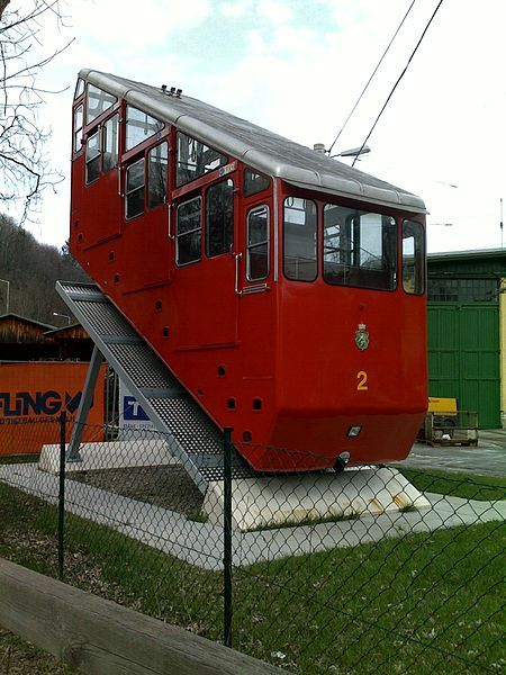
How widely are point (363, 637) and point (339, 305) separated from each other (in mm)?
4224

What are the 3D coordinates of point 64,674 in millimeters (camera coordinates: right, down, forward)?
(-1054, 1884, 4047)

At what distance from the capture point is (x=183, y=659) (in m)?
3.40

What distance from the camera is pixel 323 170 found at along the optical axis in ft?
27.7

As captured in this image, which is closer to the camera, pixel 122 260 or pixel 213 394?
pixel 213 394

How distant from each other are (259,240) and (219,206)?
0.97 m

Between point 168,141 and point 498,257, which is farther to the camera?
point 498,257

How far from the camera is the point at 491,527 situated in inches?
302

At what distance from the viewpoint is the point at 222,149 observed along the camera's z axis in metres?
8.61

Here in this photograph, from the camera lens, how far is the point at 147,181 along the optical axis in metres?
10.3

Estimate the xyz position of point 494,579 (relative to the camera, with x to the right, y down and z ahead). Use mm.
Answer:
(1955, 1964, 5863)

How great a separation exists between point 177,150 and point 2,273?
306cm

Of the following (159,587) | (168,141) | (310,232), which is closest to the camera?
(159,587)

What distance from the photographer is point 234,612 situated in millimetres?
5016

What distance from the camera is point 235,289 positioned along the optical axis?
27.4 ft

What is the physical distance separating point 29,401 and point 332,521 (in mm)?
9148

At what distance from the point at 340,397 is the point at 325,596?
294 cm

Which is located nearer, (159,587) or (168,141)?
(159,587)

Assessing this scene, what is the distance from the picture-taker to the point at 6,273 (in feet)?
36.3

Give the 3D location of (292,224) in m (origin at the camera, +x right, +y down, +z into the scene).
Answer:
(0.44, -1.24, 7.95)

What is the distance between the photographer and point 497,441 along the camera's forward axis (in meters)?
23.5

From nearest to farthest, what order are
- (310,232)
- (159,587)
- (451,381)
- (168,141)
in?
(159,587), (310,232), (168,141), (451,381)

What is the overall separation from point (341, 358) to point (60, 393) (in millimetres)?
9363
